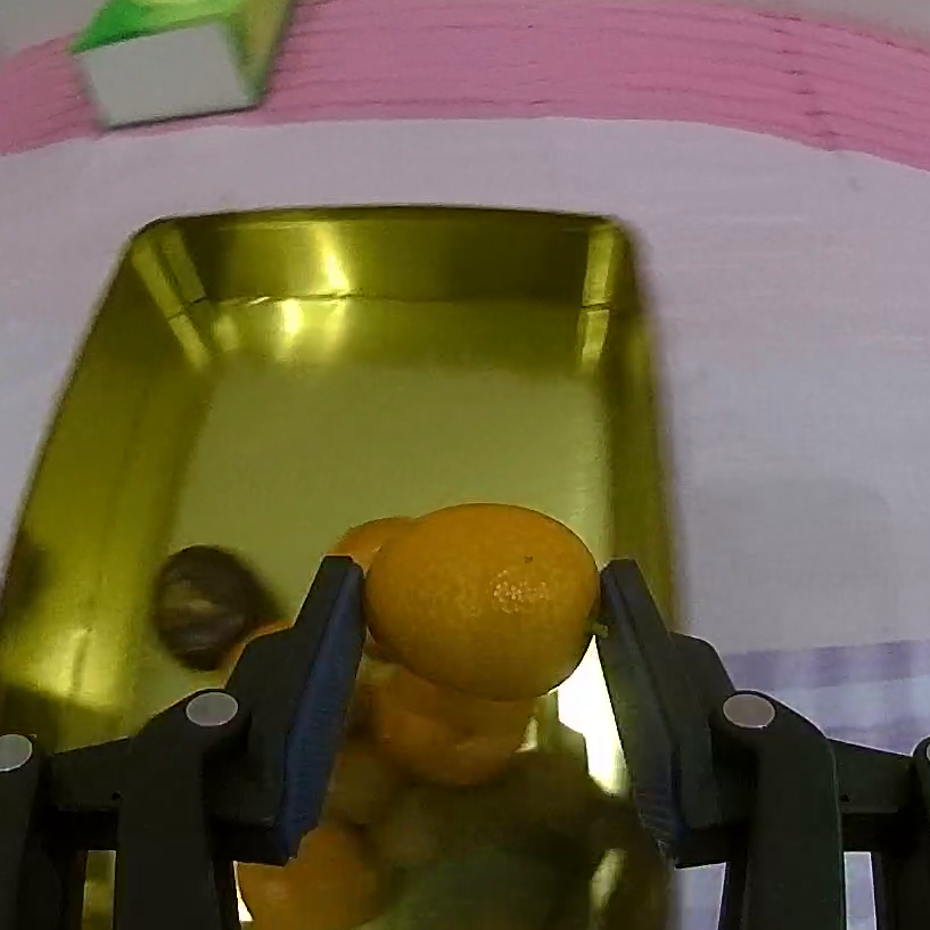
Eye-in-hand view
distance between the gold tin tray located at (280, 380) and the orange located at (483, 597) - 6.5 inches
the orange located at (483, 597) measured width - 1.4 inches
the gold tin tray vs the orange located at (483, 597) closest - the orange
